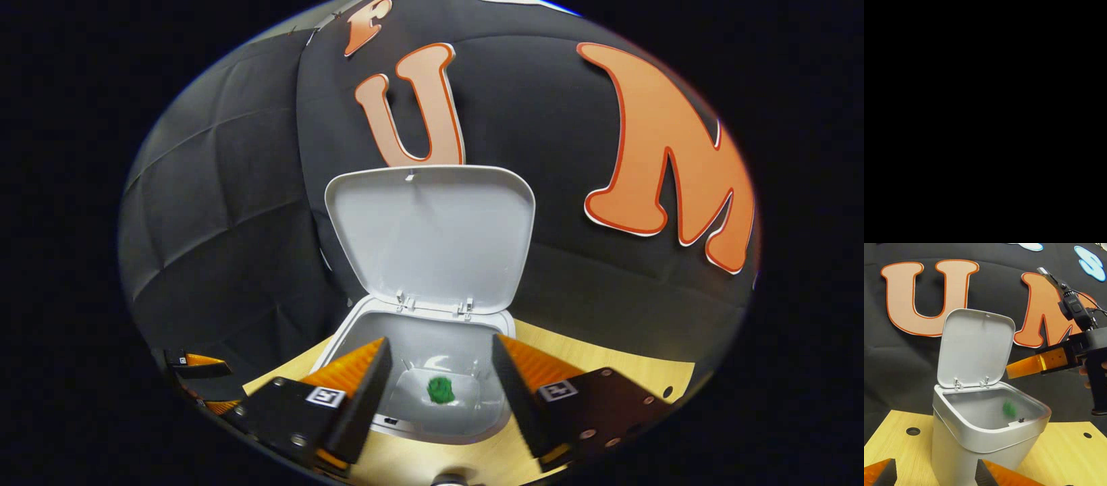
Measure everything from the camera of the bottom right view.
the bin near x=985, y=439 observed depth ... 0.251 meters
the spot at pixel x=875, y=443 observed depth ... 0.457 meters
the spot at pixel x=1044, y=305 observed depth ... 0.582 meters
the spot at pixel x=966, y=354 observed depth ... 0.412 meters
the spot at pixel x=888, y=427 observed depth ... 0.584 meters
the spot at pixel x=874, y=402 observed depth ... 0.632 meters
